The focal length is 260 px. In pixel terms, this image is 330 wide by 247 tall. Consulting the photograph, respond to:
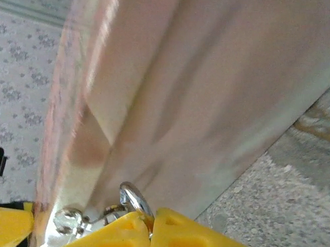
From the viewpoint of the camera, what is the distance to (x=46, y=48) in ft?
2.43

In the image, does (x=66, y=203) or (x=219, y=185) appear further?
(x=219, y=185)

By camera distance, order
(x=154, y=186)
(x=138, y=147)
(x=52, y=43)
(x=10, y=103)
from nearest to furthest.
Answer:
1. (x=138, y=147)
2. (x=154, y=186)
3. (x=10, y=103)
4. (x=52, y=43)

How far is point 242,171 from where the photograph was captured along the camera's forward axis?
5.13 inches

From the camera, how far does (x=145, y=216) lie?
0.275ft

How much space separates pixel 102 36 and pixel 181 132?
0.158 ft

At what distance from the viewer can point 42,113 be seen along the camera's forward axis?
2.374 feet

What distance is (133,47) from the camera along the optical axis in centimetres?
6.5

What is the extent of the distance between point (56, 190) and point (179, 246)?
58 mm

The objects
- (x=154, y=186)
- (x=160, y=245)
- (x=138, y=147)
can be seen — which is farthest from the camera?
(x=154, y=186)

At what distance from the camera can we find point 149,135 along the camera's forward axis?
9.2cm

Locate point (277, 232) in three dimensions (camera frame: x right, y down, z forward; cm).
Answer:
(4.6, 4.5, 11.0)

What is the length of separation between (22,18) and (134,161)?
79.3 centimetres

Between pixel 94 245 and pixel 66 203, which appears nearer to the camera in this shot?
pixel 94 245

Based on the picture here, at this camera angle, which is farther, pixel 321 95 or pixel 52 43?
pixel 52 43

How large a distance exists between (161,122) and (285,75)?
0.04 meters

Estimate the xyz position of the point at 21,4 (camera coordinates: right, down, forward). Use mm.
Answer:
(-397, -331, 691)

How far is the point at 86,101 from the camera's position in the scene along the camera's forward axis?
0.07 metres

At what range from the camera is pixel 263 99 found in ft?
0.32

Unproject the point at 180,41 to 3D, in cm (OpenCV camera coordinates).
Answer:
(0.4, -2.1, 6.8)

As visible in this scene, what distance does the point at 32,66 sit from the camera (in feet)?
2.36

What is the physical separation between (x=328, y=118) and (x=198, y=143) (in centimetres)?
4.8

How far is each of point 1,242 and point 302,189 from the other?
0.20 meters
